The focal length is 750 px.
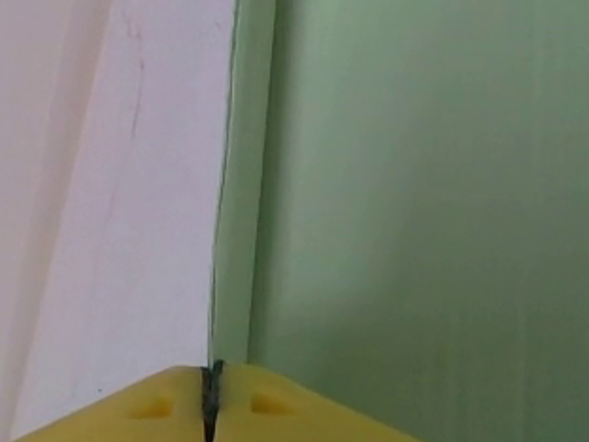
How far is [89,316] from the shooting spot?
367 millimetres

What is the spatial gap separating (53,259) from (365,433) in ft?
1.201

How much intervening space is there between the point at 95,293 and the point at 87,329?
0.019m

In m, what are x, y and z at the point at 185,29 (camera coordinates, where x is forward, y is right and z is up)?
(0.322, -0.048, 0.085)

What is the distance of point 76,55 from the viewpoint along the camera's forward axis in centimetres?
40.2

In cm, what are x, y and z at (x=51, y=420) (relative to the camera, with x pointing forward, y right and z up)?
(38.5, -12.6, -10.3)

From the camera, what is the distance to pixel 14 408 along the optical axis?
432 millimetres

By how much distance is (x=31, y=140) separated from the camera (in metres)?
0.403

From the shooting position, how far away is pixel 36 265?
1.378 ft

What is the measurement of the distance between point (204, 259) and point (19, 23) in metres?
0.191

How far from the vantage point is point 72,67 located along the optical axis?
15.84 inches

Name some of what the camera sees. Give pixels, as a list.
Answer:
- box (503, 153)

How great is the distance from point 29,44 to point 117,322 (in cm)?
16.3

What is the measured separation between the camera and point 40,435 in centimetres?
7.4

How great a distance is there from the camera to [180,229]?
307 mm
